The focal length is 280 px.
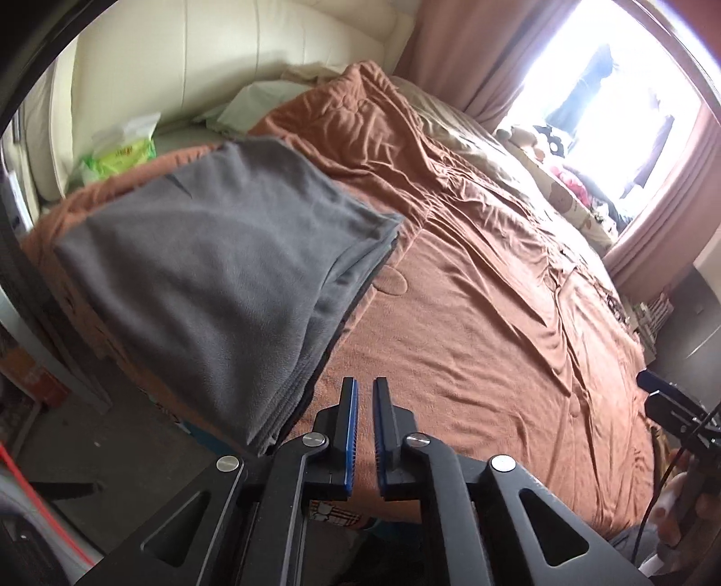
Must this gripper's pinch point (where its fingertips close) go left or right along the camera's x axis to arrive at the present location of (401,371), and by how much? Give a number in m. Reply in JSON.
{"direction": "right", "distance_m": 0.041}

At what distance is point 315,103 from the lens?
43.8 cm

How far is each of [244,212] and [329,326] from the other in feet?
0.500

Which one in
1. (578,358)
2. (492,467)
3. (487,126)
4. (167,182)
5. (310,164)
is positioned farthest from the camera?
(487,126)

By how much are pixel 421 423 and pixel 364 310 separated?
14.0 centimetres

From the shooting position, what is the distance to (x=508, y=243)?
2.149 feet

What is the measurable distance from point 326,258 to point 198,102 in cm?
53.9

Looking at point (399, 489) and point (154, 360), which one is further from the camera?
point (154, 360)

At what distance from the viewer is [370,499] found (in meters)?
0.197

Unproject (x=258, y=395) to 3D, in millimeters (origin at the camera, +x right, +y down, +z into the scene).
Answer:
(-62, 49, 152)

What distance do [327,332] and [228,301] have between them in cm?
7.7

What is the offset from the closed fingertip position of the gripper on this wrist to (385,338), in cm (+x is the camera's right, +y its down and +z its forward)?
(2.6, -0.6, 17.6)

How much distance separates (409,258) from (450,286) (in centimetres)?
7.6

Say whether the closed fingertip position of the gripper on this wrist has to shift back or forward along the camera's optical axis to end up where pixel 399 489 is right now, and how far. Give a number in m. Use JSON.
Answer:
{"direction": "back", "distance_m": 0.068}

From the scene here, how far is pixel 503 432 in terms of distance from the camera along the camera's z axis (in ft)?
0.901

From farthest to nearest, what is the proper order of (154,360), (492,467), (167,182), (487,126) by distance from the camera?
(487,126) → (167,182) → (154,360) → (492,467)

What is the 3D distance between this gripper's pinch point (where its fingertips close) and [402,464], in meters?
0.062

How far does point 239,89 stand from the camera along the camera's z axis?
1.491 feet

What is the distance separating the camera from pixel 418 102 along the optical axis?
0.927 metres

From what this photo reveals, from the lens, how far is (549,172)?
1.297m

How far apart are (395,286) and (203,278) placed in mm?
247

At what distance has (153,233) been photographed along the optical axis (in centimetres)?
18.4

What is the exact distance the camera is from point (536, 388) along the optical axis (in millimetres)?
348

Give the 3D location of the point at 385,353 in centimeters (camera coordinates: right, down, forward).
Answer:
(2.4, 4.3, 29.2)

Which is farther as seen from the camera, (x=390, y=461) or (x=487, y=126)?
(x=487, y=126)

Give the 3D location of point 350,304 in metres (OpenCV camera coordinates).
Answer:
(-0.011, -0.007, 0.247)

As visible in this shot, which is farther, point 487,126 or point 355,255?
point 487,126
